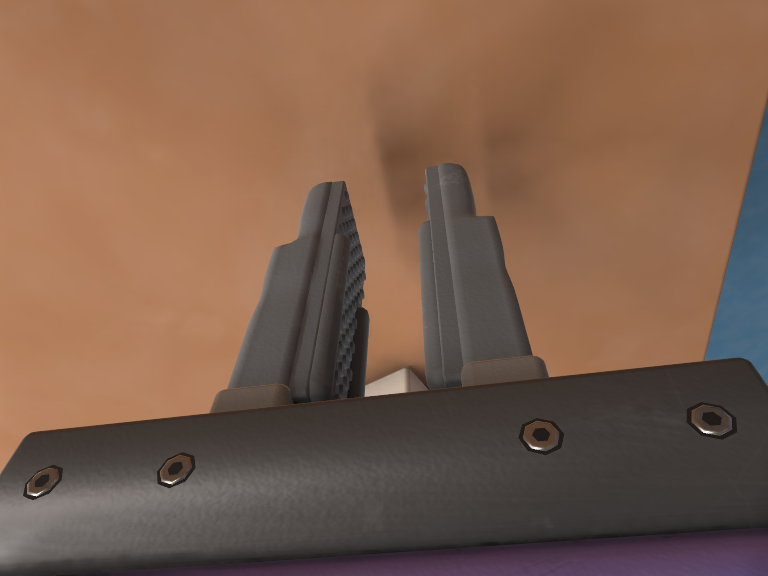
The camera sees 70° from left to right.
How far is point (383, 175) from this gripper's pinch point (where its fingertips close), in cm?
2.2

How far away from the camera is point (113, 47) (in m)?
0.15

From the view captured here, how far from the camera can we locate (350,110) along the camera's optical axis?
0.15 meters

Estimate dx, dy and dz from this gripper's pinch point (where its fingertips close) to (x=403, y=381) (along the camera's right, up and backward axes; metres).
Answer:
(0.005, -0.056, -0.059)

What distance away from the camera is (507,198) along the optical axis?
0.563ft

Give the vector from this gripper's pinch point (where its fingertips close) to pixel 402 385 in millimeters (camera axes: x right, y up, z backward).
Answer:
(5, -57, -58)

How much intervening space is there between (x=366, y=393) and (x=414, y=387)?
0.02 metres

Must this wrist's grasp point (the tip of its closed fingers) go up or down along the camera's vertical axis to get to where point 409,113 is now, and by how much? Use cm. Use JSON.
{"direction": "up", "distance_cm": 3.0}

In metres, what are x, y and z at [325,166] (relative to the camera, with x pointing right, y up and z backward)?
(-0.018, 0.037, -0.166)

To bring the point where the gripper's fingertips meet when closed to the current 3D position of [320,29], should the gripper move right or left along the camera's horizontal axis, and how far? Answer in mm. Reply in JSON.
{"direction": "left", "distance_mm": 19}

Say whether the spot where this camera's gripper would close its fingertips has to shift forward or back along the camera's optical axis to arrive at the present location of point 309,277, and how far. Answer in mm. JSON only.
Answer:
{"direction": "back", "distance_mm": 42}

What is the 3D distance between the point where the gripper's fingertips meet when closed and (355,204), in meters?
0.03

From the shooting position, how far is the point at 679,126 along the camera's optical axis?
156 mm

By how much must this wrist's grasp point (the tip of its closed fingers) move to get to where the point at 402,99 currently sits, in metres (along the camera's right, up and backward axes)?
(0.003, 0.033, -0.001)

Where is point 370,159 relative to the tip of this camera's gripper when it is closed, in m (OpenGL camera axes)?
(-0.007, 0.019, -0.012)

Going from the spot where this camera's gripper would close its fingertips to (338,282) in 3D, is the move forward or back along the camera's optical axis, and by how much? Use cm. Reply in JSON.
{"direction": "back", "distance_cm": 4.2}

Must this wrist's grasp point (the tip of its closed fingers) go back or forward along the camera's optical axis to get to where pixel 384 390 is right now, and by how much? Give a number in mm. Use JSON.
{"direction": "forward", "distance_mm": 62}

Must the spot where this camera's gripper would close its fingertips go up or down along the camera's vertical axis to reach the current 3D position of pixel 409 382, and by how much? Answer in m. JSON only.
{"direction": "down", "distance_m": 0.056}
